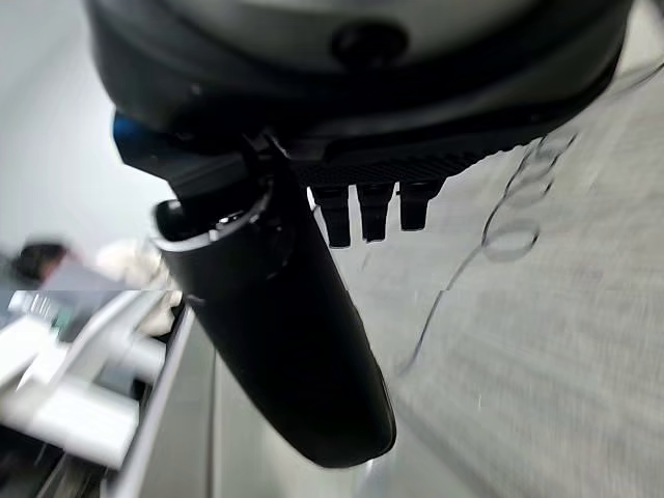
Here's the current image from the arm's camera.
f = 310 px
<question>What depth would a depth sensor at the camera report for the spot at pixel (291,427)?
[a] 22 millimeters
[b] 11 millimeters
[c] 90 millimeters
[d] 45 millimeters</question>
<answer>[c]</answer>
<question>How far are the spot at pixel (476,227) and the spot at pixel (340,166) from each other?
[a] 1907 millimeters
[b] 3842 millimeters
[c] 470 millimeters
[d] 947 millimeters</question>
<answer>[d]</answer>
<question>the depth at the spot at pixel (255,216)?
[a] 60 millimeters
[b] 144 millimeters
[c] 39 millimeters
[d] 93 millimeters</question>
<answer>[a]</answer>
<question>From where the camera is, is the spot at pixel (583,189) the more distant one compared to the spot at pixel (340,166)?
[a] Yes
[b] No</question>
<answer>[a]</answer>
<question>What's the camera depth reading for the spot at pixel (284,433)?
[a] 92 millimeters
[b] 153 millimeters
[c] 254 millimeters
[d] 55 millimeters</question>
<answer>[a]</answer>
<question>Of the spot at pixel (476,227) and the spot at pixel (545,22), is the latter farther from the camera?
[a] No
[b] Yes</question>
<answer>[a]</answer>
